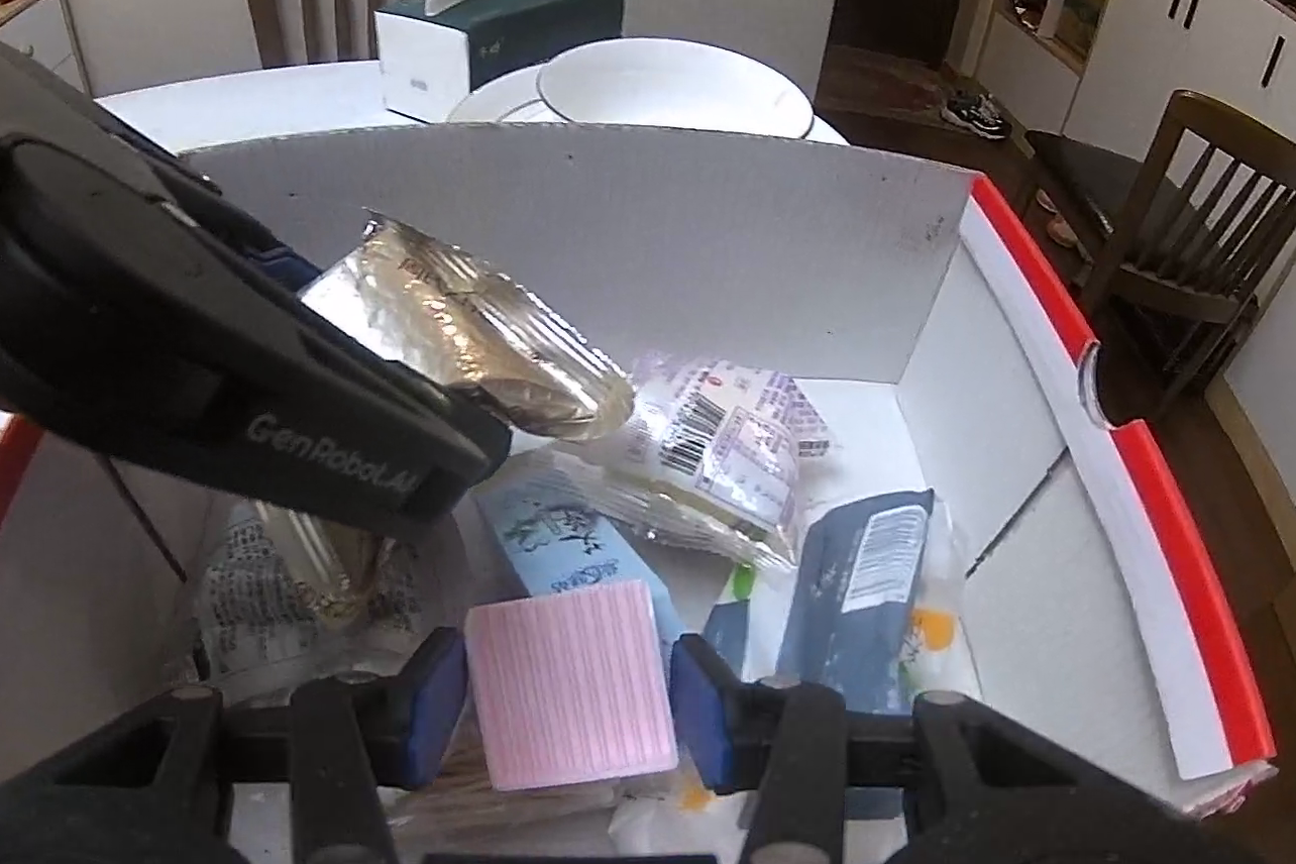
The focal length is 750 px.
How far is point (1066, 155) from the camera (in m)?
1.17
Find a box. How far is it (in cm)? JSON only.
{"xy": [438, 59], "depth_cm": 38.6}
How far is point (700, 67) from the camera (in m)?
0.31
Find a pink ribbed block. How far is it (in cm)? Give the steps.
Location: (567, 677)
Opposite edges: (553, 595), (585, 780)
Span in the image = sqrt((585 - 553)^2 + (780 - 595)^2) = 188 px
Physical span: about 3.7 cm
Distance = focal length * physical span / span in the image = 750 * 3.7 / 188 = 14.8 cm
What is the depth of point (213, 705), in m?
0.08
